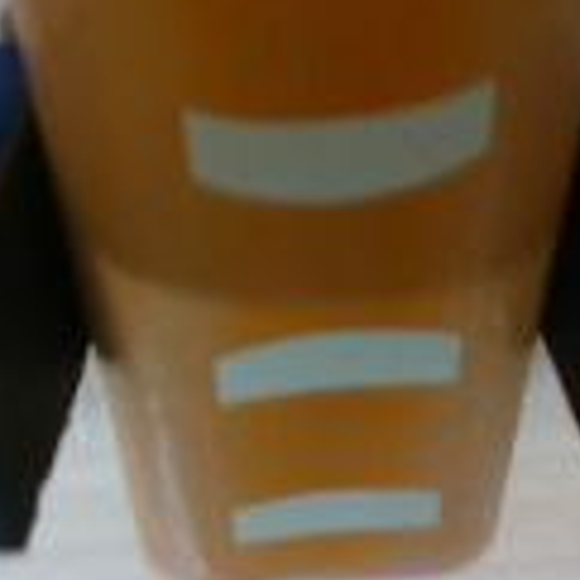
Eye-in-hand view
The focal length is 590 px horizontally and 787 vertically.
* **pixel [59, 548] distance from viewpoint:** 10.0 cm
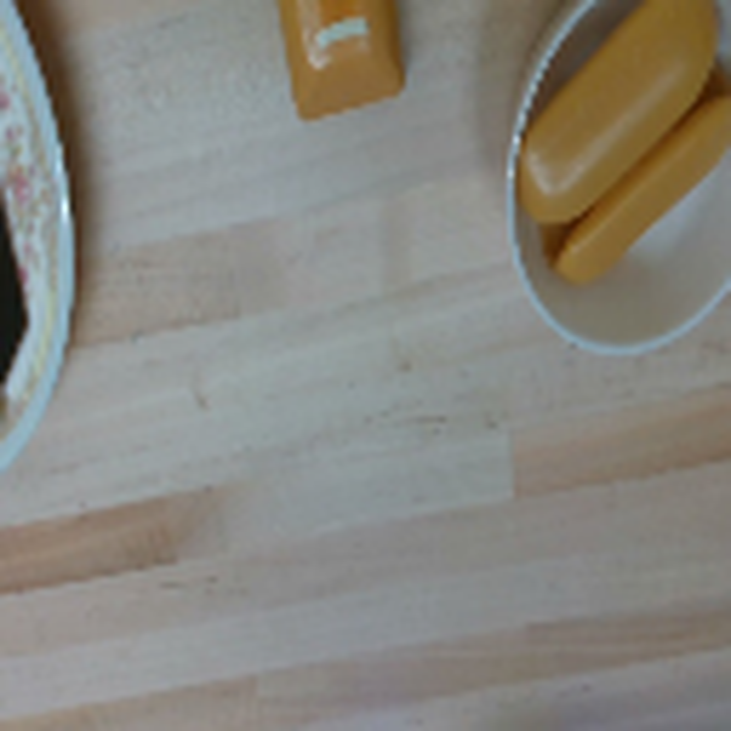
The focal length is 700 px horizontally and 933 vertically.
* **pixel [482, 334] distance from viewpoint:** 35.1 cm
